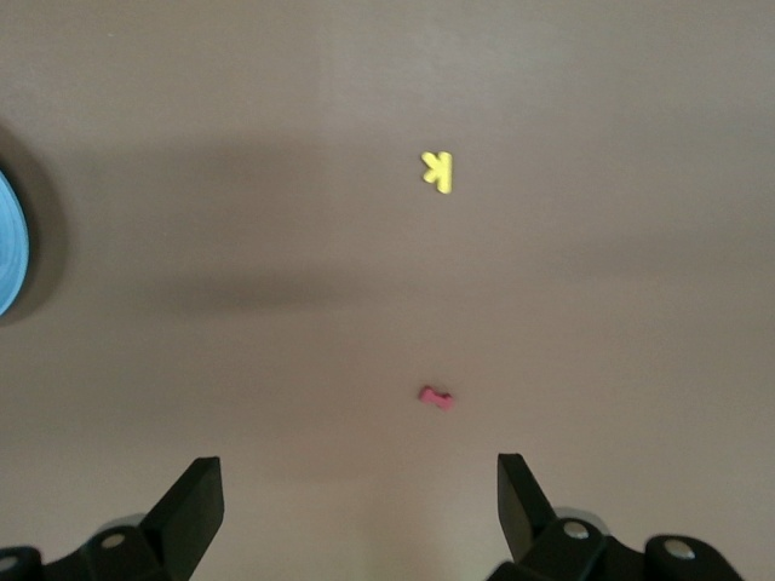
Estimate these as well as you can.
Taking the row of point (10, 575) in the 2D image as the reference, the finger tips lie above it.
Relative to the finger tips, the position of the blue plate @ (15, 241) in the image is higher.
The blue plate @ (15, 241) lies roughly 37.5 cm from the fingertips.
